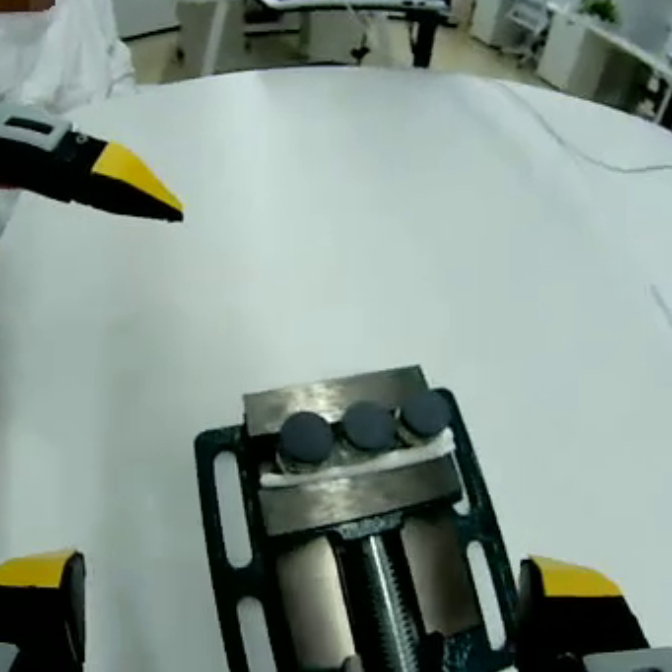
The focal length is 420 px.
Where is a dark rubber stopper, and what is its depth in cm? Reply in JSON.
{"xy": [306, 438], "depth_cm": 13.9}
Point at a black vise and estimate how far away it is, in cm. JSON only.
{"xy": [318, 643], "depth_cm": 13.4}
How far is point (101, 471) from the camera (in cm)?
19.5
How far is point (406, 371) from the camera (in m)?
0.176
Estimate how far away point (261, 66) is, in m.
2.298
